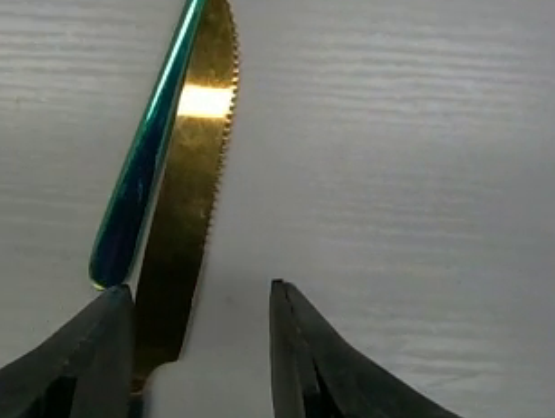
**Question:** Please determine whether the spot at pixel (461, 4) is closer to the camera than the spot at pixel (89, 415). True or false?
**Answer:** false

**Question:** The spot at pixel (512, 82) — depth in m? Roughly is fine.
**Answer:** 0.20 m

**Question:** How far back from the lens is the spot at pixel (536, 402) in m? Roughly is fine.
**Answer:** 0.21 m

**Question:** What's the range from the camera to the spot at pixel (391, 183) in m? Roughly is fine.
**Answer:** 0.20 m

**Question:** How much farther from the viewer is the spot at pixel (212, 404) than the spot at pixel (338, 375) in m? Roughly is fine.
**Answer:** 0.11 m

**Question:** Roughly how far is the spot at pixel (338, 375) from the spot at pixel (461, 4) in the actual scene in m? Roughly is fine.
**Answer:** 0.13 m

